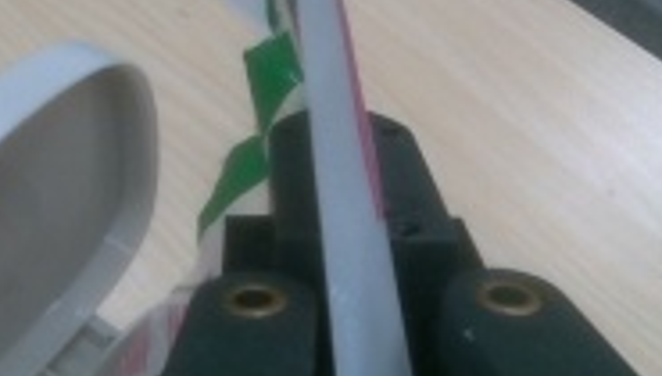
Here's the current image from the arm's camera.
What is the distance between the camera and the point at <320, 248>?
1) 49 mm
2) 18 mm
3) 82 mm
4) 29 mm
3) 82 mm
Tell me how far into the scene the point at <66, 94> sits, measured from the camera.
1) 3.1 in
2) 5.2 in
2) 5.2 in
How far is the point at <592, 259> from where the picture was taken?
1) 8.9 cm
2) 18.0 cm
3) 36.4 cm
3) 36.4 cm
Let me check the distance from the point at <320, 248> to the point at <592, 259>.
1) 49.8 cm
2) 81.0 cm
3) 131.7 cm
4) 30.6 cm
4) 30.6 cm
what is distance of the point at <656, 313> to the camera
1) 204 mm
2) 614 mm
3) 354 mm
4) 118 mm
3) 354 mm
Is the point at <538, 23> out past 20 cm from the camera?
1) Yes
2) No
1) Yes
